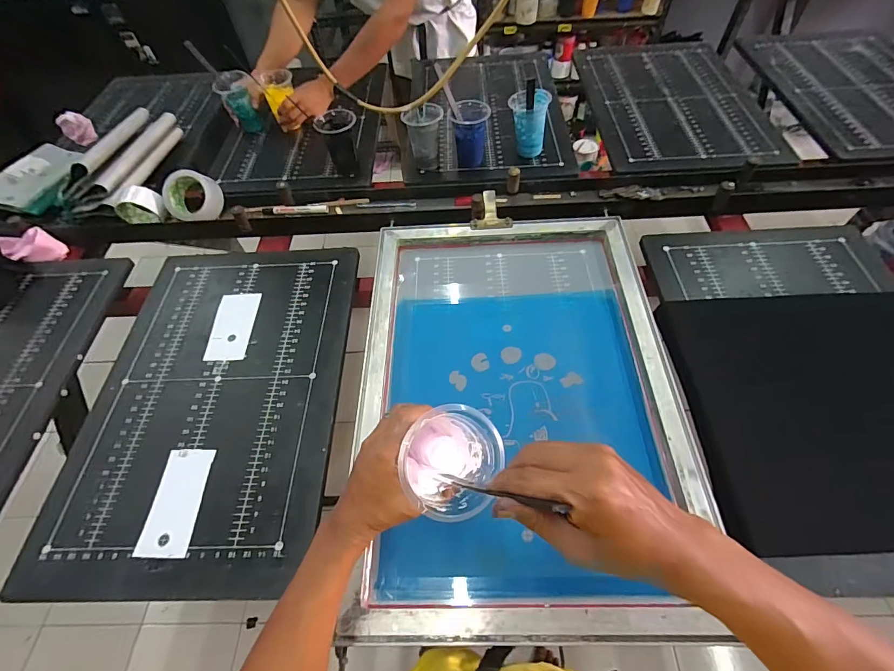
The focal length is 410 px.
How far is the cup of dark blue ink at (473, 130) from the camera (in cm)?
90.7
